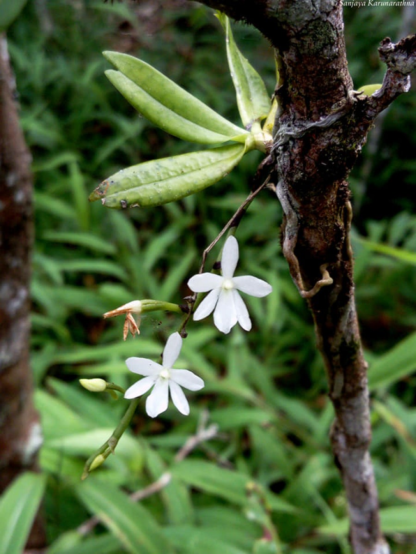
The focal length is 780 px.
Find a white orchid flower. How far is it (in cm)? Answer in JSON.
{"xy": [227, 292], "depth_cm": 14.8}
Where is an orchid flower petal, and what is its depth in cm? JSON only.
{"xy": [229, 257], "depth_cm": 14.7}
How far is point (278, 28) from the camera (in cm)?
12.6
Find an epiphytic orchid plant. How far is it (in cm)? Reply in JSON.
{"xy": [177, 188], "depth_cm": 14.8}
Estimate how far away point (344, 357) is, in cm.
17.1
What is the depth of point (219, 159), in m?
0.153
